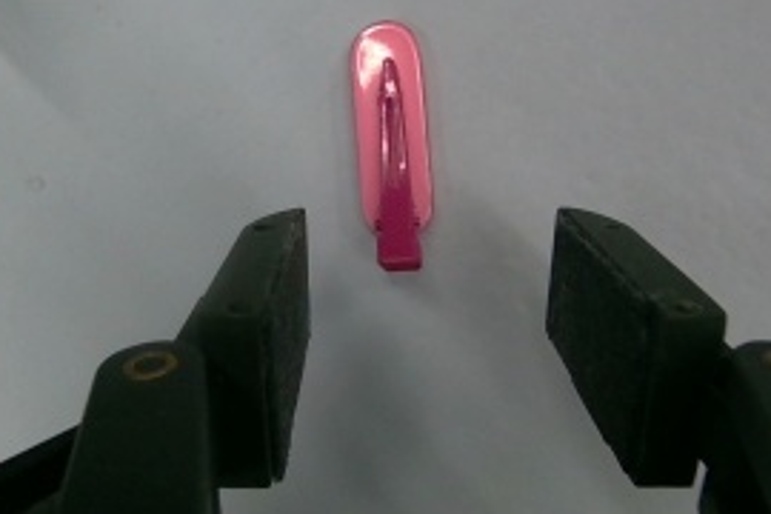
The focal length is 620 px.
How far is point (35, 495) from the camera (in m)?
0.064
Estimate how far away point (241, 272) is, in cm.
8.0
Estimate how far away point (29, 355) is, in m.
0.141
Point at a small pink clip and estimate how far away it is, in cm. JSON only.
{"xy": [384, 61], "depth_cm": 13.0}
